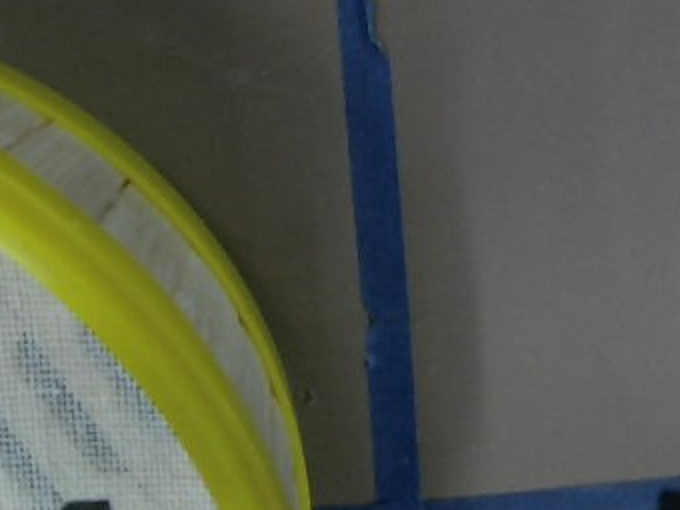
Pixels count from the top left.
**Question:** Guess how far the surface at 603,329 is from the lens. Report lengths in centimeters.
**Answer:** It's about 20.4 cm away.

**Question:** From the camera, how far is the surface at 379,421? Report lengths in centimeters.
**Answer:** Around 20.7 cm.

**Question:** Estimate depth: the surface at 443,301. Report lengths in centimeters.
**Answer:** Estimated at 20.0 cm.

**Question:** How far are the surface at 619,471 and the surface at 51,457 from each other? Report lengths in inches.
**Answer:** Somewhere around 4.8 in.

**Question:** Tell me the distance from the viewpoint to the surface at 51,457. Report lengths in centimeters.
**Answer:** Its depth is about 17.6 cm.

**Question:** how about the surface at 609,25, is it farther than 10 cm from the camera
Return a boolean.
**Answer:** True

